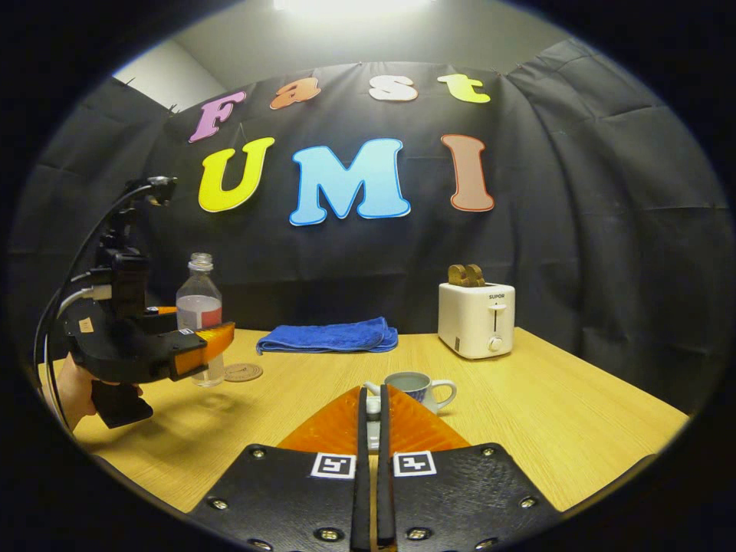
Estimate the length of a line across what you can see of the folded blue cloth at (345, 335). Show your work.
Actual size ≈ 34.8 cm
Opposite edges: (265, 336), (398, 335)
Apparent size = √((398 - 265)² + (336 - 335)²) = 133 px
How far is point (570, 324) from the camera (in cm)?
54.9
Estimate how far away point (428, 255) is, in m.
0.679
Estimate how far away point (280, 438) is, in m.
0.225
